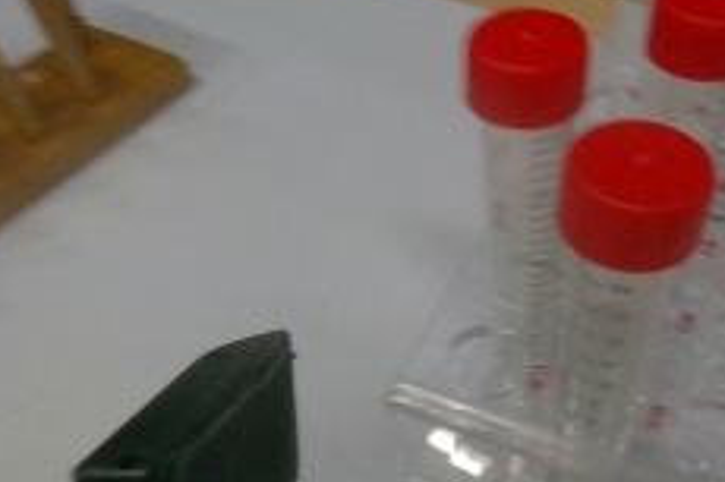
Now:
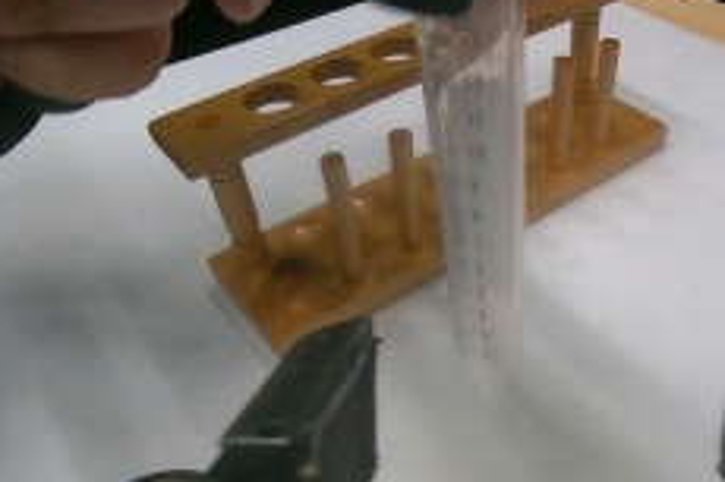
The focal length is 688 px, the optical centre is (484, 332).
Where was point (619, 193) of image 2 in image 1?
[137, 152]
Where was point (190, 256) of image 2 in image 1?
out of view
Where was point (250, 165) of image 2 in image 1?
out of view
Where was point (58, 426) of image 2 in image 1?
out of view
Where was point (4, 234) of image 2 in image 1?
out of view
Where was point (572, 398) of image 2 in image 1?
[44, 425]
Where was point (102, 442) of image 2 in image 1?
out of view
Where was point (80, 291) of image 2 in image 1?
out of view
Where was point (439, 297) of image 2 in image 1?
out of view
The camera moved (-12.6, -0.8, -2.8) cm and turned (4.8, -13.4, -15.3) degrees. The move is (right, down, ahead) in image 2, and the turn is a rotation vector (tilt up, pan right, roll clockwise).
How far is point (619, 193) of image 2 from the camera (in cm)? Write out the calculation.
In image 1: (137, 152)
Lens distortion: small
Without the rotation = (137, 152) rotated by (-4.8, 13.4, 15.3) degrees = (369, 167)
Parallax in x = 369 - 619 = -250 px
Pixels from centre = 369 - 484 = -115 px
Depth = (focal length × move right - pixels from centre × move ahead) / parallax = (688 × (-12.6) - (-115) × (-2.8)) / (-250) = (-8668.8 - 322) / (-250) = -8990.8 / (-250) = 36.0 cm
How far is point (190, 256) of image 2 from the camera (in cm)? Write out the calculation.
In image 1: out of view, so can't triangulate
Depth by eye ≈ 33.6 cm
